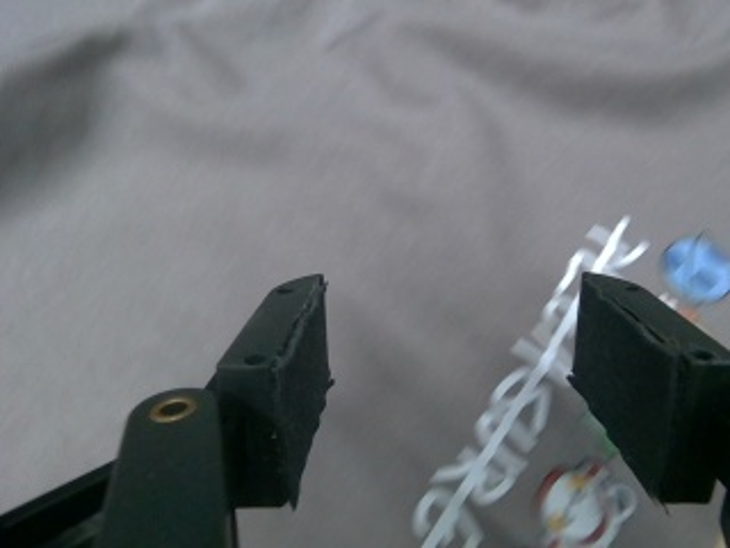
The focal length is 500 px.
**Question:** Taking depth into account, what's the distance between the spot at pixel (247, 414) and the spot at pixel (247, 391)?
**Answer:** 3 mm.

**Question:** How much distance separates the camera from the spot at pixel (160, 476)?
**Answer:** 57 mm.

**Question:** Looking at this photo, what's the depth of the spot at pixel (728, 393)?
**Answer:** 65 mm.

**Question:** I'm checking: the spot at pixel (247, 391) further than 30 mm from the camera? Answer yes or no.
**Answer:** Yes.

